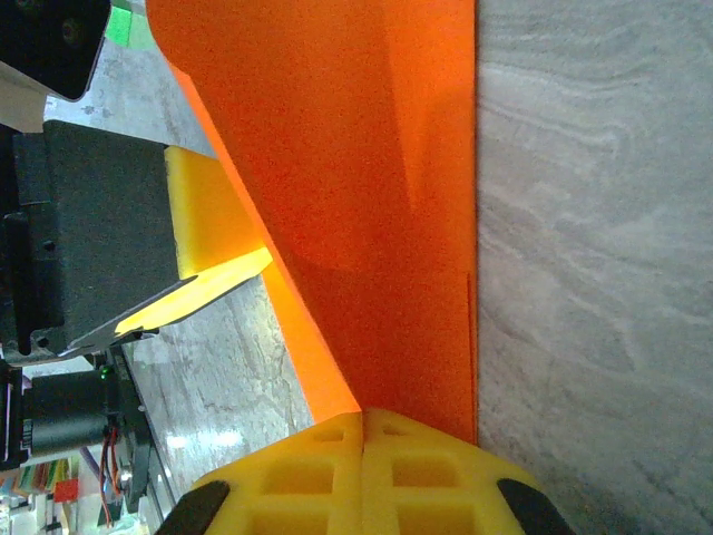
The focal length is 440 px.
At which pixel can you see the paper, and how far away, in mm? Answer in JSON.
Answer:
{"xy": [368, 190], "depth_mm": 93}

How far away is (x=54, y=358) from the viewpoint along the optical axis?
117 millimetres

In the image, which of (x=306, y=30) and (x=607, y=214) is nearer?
(x=607, y=214)

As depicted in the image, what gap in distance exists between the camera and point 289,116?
94mm

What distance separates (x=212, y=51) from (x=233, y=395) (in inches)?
5.29

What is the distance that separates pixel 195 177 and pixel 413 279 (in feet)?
0.209

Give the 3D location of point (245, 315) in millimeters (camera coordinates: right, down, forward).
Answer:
(-44, 19, 171)

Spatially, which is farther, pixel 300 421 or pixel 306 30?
pixel 300 421

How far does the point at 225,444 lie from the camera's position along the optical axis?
0.188 meters

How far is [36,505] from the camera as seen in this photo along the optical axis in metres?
1.023

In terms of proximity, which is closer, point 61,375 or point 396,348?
point 396,348

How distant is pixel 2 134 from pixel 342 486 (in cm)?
12.9

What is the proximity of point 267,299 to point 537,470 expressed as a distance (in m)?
0.106

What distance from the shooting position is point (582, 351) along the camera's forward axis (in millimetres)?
67

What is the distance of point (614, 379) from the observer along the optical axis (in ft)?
0.206

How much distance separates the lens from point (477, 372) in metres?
0.082

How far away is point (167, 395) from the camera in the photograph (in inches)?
10.52

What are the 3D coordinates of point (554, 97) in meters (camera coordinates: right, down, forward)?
(0.032, -0.028, 0.071)
